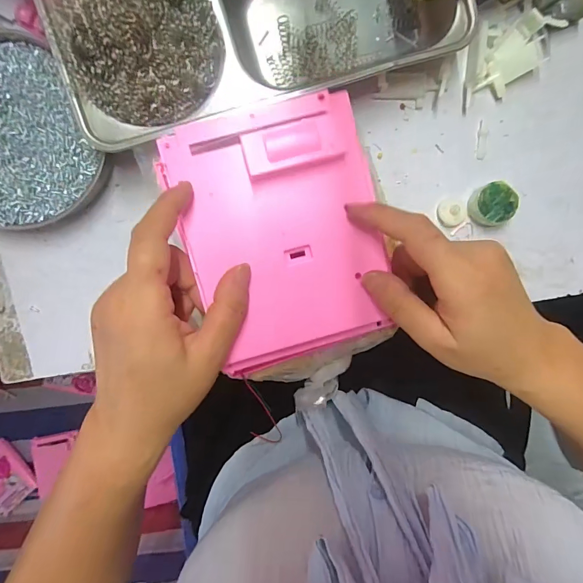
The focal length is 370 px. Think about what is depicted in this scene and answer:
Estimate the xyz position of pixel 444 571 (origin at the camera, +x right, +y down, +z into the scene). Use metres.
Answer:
(0.066, 0.121, 0.162)

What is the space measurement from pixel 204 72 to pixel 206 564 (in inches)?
12.45

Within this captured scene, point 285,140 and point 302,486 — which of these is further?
point 302,486

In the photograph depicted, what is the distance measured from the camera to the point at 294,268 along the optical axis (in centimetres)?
24.3

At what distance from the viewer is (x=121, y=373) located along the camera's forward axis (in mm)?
205

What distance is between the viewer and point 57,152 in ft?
0.913

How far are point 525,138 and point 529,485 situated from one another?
260 mm

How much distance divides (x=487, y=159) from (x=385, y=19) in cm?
13.6

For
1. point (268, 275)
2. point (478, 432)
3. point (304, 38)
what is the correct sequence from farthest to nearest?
point (478, 432)
point (304, 38)
point (268, 275)

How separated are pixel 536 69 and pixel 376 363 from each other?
0.275 meters

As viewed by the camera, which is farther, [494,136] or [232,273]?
[494,136]

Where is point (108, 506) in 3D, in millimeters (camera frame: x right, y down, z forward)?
(-112, 131, 228)

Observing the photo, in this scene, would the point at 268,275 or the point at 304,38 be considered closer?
the point at 268,275

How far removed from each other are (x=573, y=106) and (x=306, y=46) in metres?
0.222

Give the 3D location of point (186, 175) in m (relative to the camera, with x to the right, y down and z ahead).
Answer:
(-0.064, -0.071, 0.229)

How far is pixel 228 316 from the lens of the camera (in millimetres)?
219

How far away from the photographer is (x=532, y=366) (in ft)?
0.735

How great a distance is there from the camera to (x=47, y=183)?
28.1 cm

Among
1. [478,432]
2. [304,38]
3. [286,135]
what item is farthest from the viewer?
[478,432]

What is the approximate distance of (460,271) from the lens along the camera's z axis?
20.3cm

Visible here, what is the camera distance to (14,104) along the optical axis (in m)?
0.269

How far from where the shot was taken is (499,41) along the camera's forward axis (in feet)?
0.959

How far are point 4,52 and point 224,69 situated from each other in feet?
0.534
